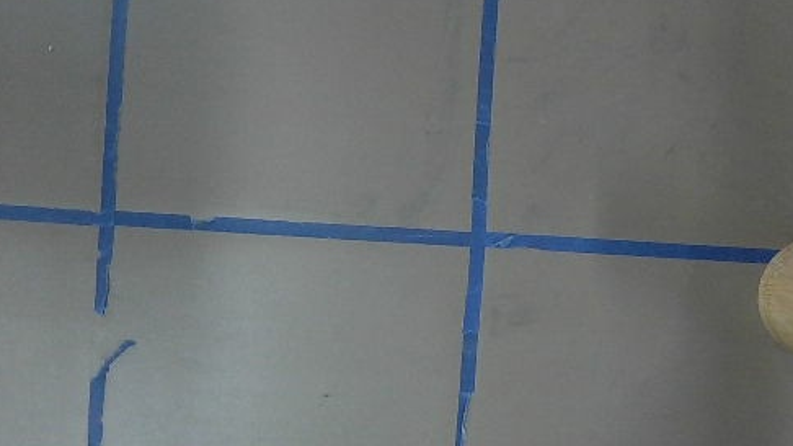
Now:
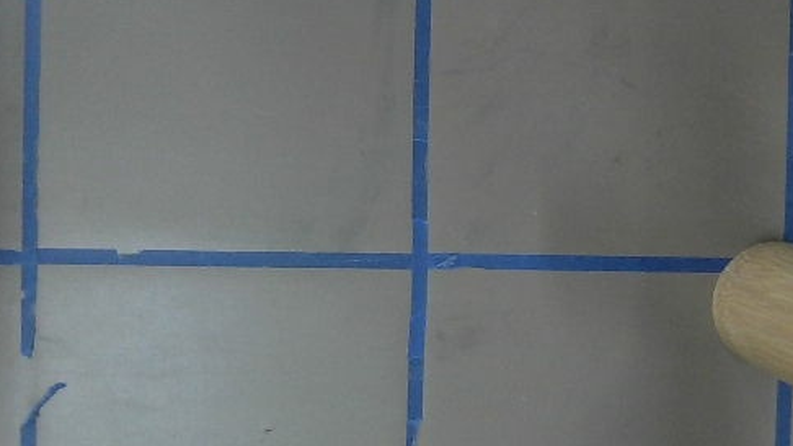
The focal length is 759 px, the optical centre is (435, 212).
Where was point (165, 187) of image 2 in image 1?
[239, 158]
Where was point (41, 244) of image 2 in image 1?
[119, 206]
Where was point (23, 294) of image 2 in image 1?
[100, 254]
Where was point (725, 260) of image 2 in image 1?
[772, 252]
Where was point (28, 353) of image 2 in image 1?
[101, 311]
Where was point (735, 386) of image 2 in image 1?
[776, 373]
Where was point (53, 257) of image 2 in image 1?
[129, 220]
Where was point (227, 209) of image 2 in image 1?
[296, 182]
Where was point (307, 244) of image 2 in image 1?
[371, 218]
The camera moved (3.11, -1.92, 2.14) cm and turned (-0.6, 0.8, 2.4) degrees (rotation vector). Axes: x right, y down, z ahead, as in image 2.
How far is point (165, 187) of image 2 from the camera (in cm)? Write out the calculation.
In image 1: (239, 158)
Lens distortion: small
Without the rotation = (239, 158) rotated by (0.6, -0.8, -2.4) degrees = (225, 158)
Parallax in x = 225 - 165 = 60 px
Pixels from centre = 225 - 435 = -210 px
Depth = (focal length * move right - pixels from centre * move ahead) / parallax = (759 * 3.11 - (-210) * 2.14) / 60 = (2360.49 - (-449.4)) / 60 = 2809.89 / 60 = 46.8 cm
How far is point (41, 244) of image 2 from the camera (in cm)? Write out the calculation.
In image 1: (119, 206)
Lens distortion: small
Without the rotation = (119, 206) rotated by (0.6, -0.8, -2.4) degrees = (106, 212)
Parallax in x = 106 - 41 = 65 px
Pixels from centre = 106 - 435 = -329 px
Depth = (focal length * move right - pixels from centre * move ahead) / parallax = (759 * 3.11 - (-329) * 2.14) / 65 = (2360.49 - (-704.06)) / 65 = 3064.55 / 65 = 47.1 cm
